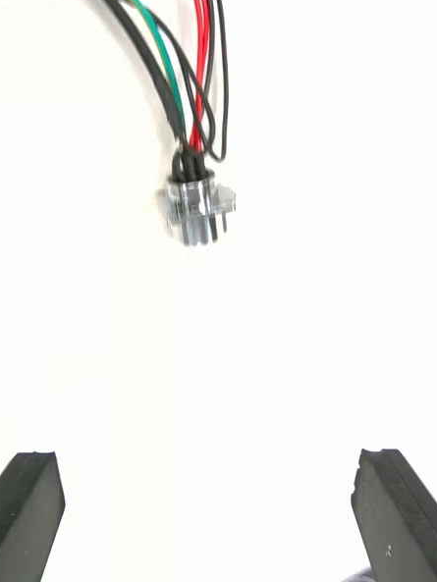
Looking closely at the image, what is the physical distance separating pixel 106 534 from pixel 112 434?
79 millimetres

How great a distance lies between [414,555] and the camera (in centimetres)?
7.2

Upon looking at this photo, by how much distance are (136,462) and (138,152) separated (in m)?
0.182

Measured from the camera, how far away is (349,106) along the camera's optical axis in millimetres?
186

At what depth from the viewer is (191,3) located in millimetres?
170

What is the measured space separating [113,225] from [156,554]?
223mm

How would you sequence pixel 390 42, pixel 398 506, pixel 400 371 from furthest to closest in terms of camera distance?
pixel 400 371 → pixel 390 42 → pixel 398 506

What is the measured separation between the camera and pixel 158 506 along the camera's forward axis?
249mm

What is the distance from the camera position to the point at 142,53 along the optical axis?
159mm

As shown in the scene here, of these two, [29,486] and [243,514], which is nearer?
[29,486]

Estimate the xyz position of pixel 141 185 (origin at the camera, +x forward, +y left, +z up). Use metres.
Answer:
(0.192, 0.038, 0.052)

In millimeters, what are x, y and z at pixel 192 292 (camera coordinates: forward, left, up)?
(209, 14, -1)

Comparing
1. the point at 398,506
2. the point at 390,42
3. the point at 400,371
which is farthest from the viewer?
the point at 400,371

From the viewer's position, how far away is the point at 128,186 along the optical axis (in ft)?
0.629

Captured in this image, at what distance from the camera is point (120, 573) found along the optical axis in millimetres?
264

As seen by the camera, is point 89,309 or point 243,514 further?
point 243,514

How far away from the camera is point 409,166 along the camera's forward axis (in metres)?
0.195

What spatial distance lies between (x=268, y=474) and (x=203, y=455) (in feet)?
0.146

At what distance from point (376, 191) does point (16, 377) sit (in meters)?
0.222

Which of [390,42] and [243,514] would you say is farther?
[243,514]

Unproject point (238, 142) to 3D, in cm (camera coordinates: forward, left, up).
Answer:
(18.8, -1.0, 7.3)

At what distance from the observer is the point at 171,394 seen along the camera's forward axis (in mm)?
226

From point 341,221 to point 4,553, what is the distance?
188 millimetres
